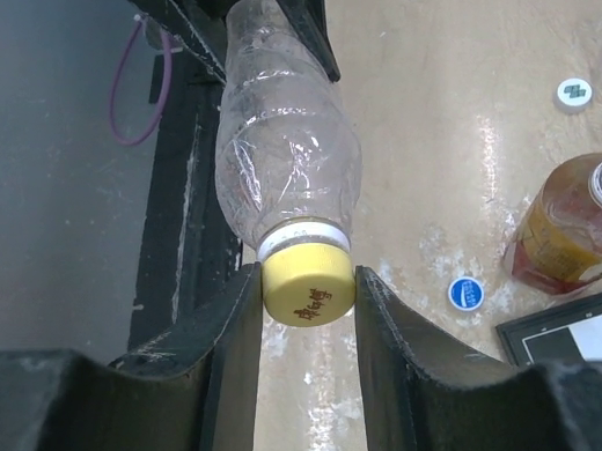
After an up-down flip of the picture, where would the yellow cap at pixel [307, 278] sit relative to the white cap at pixel [574, 94]: left or right?
left
Sorting objects by depth in ascending order, with depth measured from the camera, which comes first, the yellow cap at pixel [307, 278] or the blue cap at pixel [465, 295]?
the yellow cap
In normalised coordinates running from -1 at the right edge to +1 at the left edge, is the blue cap at pixel [465, 295]'s horizontal coordinate negative or positive?
negative
With +z pointing forward from the camera, does the blue cap at pixel [465, 295] have the lesser z coordinate compared with the bottle at pixel [288, 156]?
no
To make the white cap at pixel [574, 94] as far from the camera as the yellow cap at pixel [307, 278], which way would the white cap at pixel [574, 94] need to move, toward the camera or away from the camera?
toward the camera
To tow the bottle at pixel [288, 156] farther from the white cap at pixel [574, 94], which way should the robot drag it, left or right?
left
